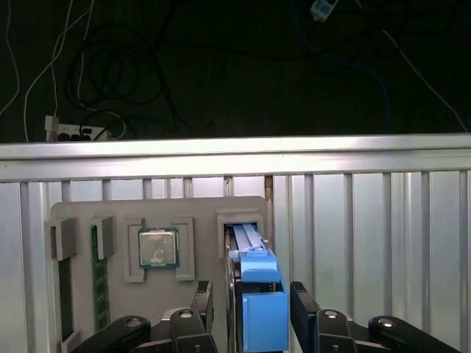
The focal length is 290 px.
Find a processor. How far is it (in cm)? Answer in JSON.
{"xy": [158, 248], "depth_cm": 26.5}
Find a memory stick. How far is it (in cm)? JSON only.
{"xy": [96, 271], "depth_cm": 25.4}
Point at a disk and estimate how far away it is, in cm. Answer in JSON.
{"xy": [263, 293], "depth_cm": 13.1}
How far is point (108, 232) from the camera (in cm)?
26.4
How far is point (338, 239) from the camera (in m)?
0.291
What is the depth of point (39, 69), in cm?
109.8
